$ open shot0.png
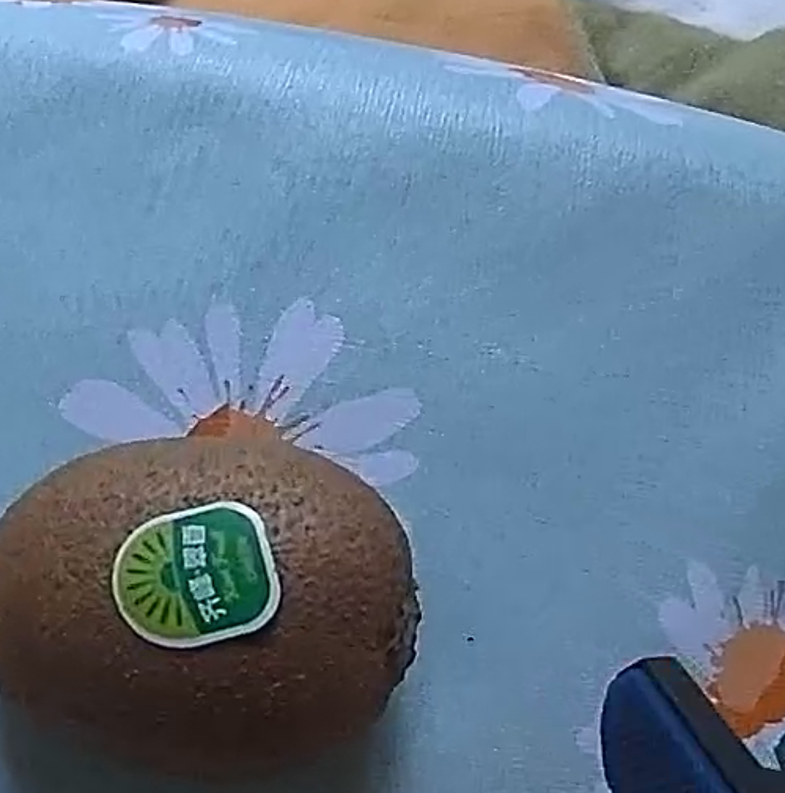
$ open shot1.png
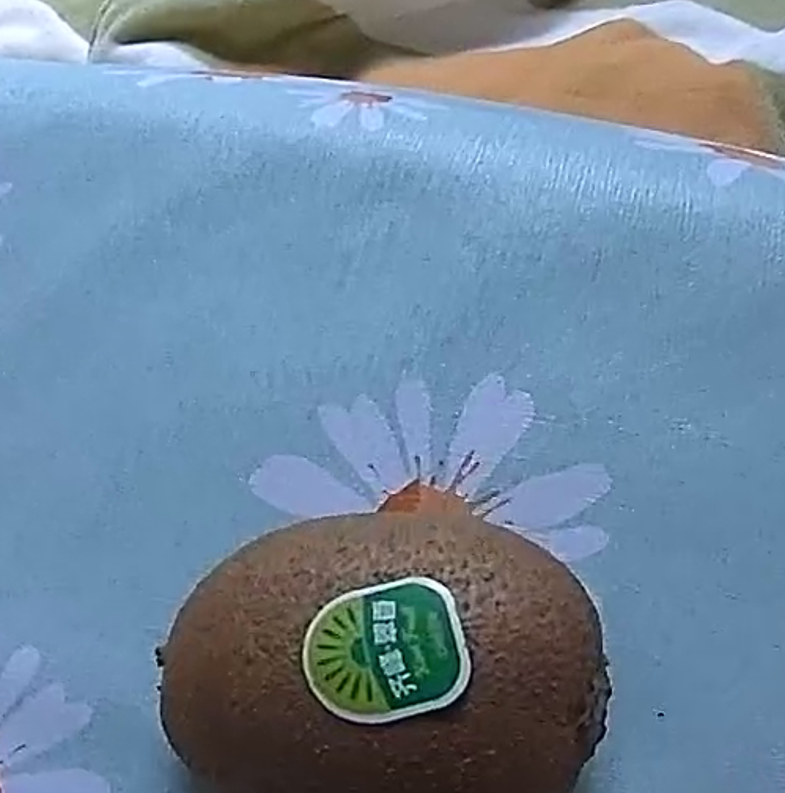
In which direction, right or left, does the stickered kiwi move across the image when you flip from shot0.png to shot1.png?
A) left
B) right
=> B)
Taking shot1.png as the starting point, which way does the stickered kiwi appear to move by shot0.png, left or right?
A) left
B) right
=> A)
